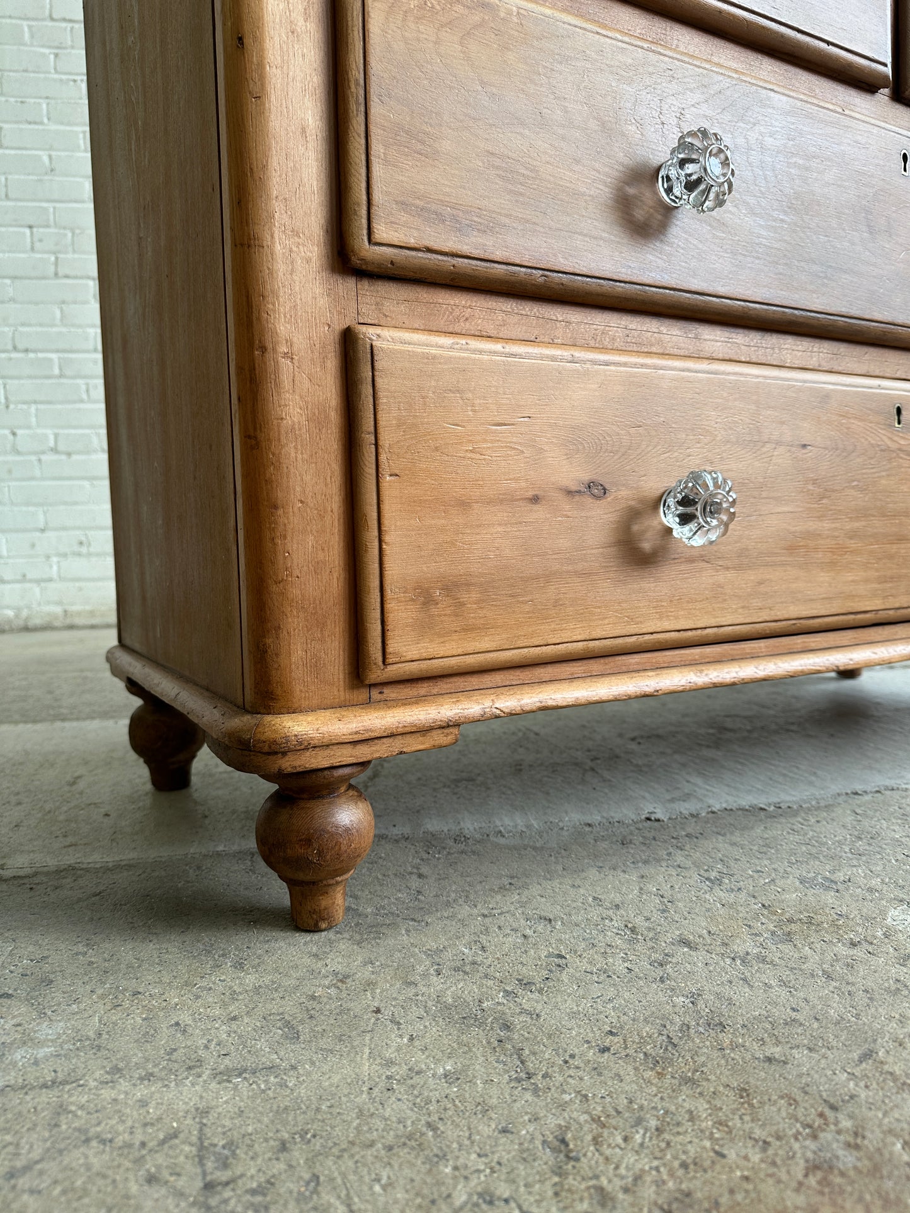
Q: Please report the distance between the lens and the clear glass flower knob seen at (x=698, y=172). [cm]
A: approximately 88.2 centimeters
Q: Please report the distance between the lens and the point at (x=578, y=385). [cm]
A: approximately 86.9 centimeters
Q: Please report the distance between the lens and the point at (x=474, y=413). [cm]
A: approximately 82.3 centimeters
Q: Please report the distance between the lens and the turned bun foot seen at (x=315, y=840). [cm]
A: approximately 79.9 centimeters
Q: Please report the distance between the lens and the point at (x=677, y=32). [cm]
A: approximately 91.9 centimeters
